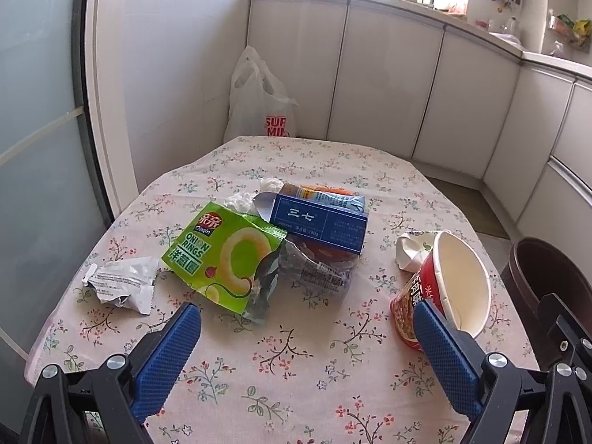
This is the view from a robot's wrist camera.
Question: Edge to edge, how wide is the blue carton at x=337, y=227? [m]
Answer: 0.040 metres

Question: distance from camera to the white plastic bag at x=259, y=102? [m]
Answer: 0.907 metres

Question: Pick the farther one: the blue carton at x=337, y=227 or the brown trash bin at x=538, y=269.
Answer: the brown trash bin

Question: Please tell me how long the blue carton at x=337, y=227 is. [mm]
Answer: 106 millimetres

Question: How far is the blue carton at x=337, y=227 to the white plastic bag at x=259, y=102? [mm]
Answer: 801 millimetres

